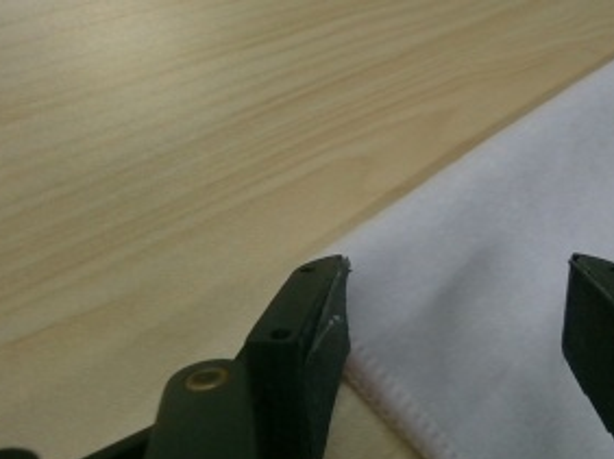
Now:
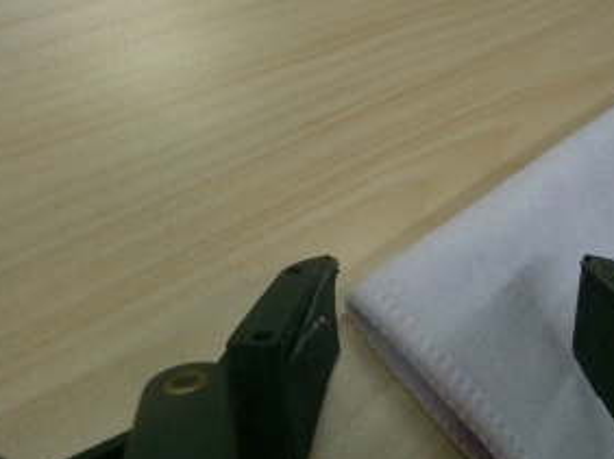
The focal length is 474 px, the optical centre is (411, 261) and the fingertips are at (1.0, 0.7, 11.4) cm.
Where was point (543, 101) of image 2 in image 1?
[485, 85]
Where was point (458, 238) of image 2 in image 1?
[388, 231]
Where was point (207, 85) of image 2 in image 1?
[161, 67]
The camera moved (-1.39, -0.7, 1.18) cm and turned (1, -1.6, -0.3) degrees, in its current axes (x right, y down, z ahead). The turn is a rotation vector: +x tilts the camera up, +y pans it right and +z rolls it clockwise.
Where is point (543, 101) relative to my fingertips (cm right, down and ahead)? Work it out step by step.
Same point in image 1: (485, 85)
Lens distortion: small
With the camera's turn undone = (485, 85) rotated by (-1, 1.6, 0.3) degrees = (499, 94)
Parallax in x = 499 − 543 = -44 px
Pixels from centre = 499 − 411 = 88 px
Depth = (focal length × move right − pixels from centre × move ahead) ÷ parallax = (474 × (-1.39) − 88 × 1.18) ÷ (-44) = (-658.86 − 103.84) ÷ (-44) = -762.7 ÷ (-44) = 17.3 cm
Right of the camera = (x − centre x) × depth ÷ focal length = (543 − 411) × 17.3 ÷ 474 = 4.8 cm
Down from the camera = (y − centre y) × depth ÷ focal length = (101 − 261) × 17.3 ÷ 474 = -5.8 cm
From the fingertips = (right, down, depth) − fingertips = (4.8, -5.8, 17.3) − (1.0, 0.7, 11.4) = (3.8, -6.5, 5.9) cm
Between the fingers? no
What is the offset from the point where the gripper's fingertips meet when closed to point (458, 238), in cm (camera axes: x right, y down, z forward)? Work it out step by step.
Same point in image 1: (388, 231)
Lens distortion: small
With the camera's turn undone = (388, 231) rotated by (-1, 1.6, 0.3) degrees = (401, 239)
Parallax in x = 401 − 458 = -57 px
Pixels from centre = 401 − 411 = -10 px
Depth = (focal length × move right − pixels from centre × move ahead) ÷ parallax = (474 × (-1.39) − (-10) × 1.18) ÷ (-57) = (-658.86 − (-11.8)) ÷ (-57) = -647.06 ÷ (-57) = 11.4 cm
Right of the camera = (x − centre x) × depth ÷ focal length = (458 − 411) × 11.4 ÷ 474 = 1.1 cm
Down from the camera = (y − centre y) × depth ÷ focal length = (238 − 261) × 11.4 ÷ 474 = -0.6 cm
From the fingertips = (right, down, depth) − fingertips = (1.1, -0.6, 11.4) − (1.0, 0.7, 11.4) = (0.1, -1.3, 0.0) cm
Between the fingers? maybe
